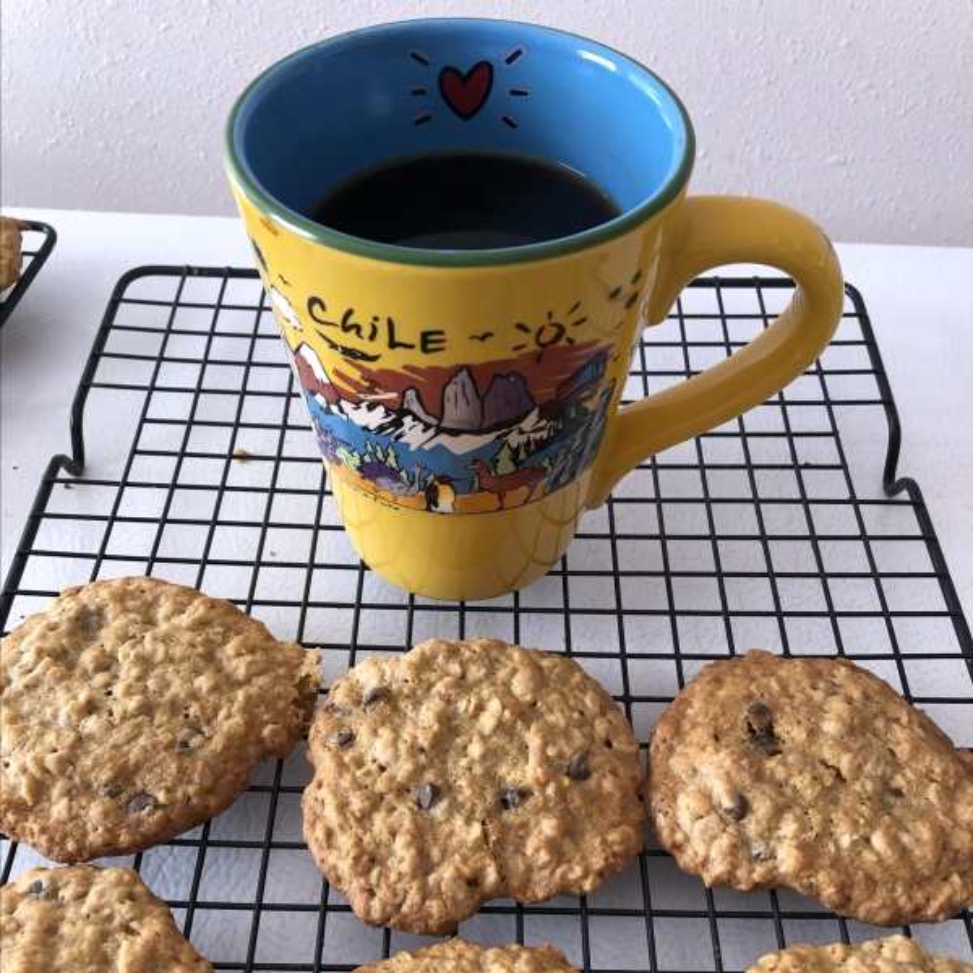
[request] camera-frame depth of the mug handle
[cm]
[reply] 34.5
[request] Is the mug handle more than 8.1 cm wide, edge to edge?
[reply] No.
